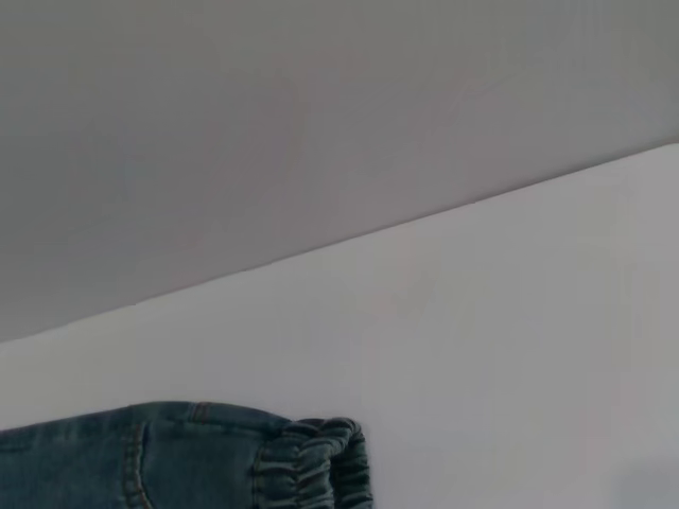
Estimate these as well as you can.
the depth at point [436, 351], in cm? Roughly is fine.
It's about 37 cm away.
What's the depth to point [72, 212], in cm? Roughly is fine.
Roughly 38 cm.
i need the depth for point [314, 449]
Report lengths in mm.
The camera is 315 mm from point [314, 449].
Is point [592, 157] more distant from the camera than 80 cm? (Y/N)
N
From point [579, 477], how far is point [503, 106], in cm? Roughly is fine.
About 21 cm apart.
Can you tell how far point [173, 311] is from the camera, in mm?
That's 452 mm.
